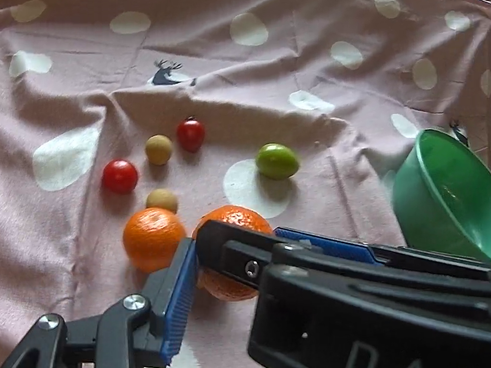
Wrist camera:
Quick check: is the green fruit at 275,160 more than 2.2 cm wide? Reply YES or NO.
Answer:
YES
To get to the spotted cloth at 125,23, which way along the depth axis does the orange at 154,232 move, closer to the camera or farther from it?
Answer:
farther
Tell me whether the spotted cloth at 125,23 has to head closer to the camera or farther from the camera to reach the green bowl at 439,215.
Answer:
closer
